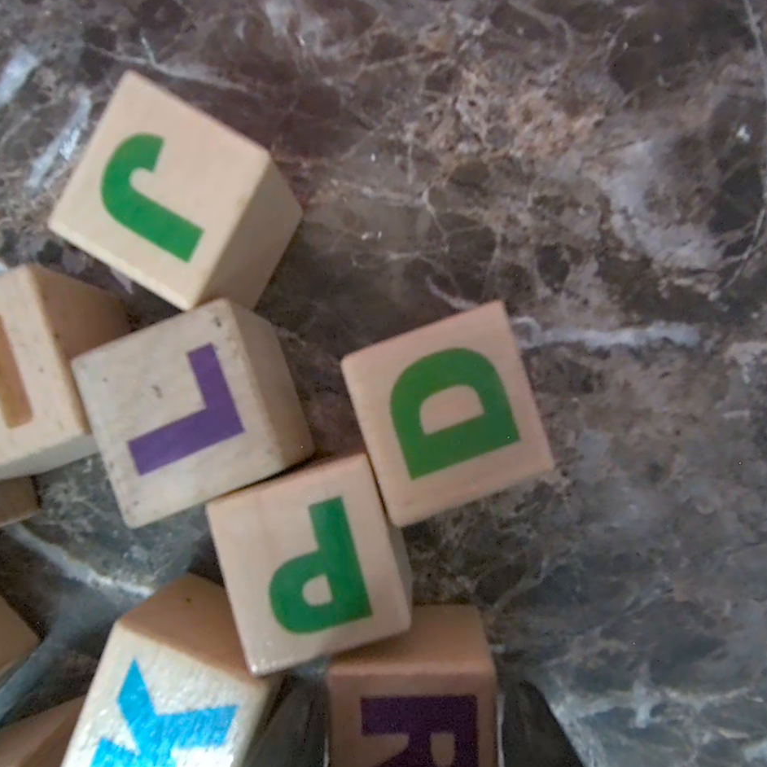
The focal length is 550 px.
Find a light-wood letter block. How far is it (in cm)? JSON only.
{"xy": [439, 384], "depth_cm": 9.4}
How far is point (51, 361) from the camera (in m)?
0.095
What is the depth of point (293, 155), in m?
0.125
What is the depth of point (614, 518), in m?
0.123
